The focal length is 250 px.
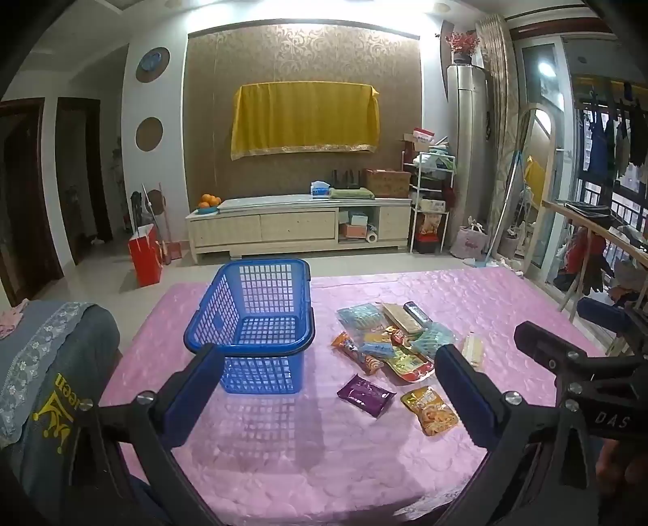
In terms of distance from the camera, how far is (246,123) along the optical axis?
159.6cm

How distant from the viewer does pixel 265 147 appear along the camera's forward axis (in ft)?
5.650

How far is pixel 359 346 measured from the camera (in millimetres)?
451

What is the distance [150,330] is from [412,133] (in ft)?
7.461

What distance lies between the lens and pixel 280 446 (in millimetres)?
278

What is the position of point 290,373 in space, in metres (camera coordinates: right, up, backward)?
(-0.051, -0.141, -0.323)

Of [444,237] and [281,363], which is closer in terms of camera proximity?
[281,363]

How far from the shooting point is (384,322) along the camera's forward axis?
1.641ft

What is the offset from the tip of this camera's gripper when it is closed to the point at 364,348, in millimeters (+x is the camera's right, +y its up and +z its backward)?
(63, -99, -281)

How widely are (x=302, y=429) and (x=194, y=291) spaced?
501mm

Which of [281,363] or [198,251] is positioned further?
[198,251]

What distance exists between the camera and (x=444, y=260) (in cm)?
186.7

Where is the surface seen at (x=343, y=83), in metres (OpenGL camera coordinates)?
(0.126, 1.495, -1.560)

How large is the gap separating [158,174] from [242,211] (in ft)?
3.130

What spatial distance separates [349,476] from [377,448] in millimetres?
59

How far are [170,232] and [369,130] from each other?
194.9 cm

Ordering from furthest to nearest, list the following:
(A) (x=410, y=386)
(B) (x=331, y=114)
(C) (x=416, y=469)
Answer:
(B) (x=331, y=114), (A) (x=410, y=386), (C) (x=416, y=469)

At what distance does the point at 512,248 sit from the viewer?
195.8 centimetres

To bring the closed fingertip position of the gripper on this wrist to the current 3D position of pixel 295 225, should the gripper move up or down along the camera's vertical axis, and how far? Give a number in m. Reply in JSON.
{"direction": "up", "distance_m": 0.370}

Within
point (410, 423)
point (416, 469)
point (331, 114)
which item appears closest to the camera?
point (416, 469)

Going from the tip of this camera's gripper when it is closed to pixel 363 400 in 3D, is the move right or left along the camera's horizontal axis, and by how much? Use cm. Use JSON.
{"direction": "right", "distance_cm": 5.4}

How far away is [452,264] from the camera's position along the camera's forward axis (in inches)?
71.14

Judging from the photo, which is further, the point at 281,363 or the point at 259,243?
the point at 259,243

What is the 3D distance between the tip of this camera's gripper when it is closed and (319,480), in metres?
0.254

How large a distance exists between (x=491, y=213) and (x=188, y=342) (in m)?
2.312

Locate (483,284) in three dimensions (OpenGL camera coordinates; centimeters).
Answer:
(48.7, -4.1, -66.6)

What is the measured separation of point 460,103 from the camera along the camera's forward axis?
148.3cm
